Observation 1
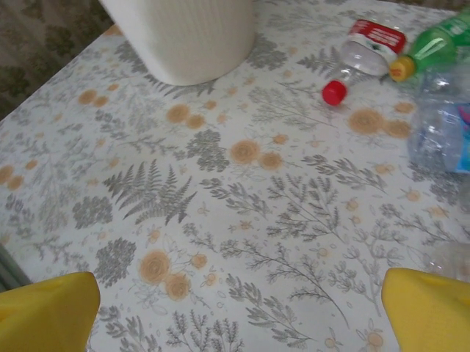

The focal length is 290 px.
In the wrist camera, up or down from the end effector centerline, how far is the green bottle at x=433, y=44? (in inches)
up: 3
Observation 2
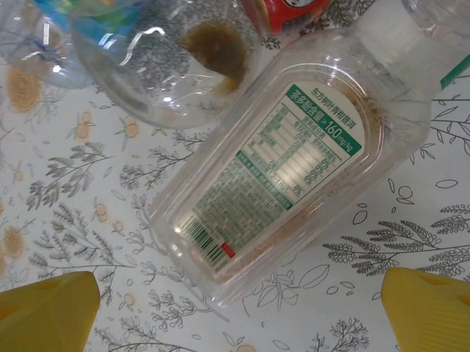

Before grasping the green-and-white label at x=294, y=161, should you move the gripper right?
yes
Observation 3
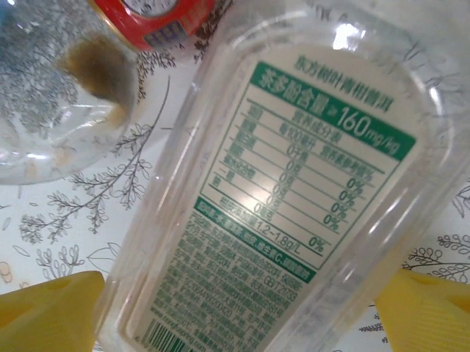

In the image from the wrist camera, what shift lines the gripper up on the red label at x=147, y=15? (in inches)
left: 1; up: 3
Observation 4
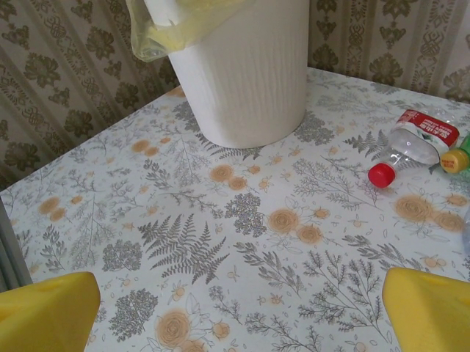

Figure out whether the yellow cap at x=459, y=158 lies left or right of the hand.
right
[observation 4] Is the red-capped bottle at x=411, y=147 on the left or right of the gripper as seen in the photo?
right
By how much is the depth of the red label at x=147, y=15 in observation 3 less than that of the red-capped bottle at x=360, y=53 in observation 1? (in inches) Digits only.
13
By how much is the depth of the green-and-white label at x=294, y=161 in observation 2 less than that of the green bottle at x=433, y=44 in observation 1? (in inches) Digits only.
11
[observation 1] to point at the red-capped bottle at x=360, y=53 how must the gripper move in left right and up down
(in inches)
right: 7; up: 2
